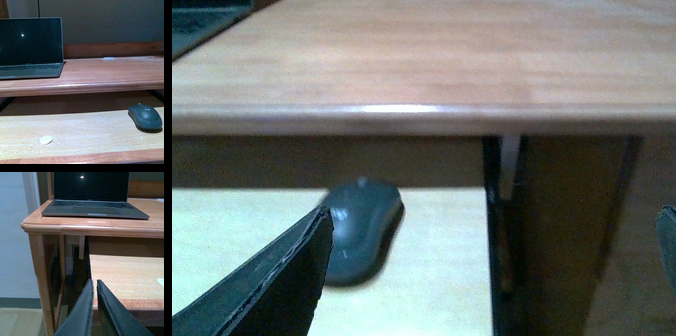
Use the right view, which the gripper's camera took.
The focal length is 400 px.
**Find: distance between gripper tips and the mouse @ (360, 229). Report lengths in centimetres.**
Looks like 18 cm.

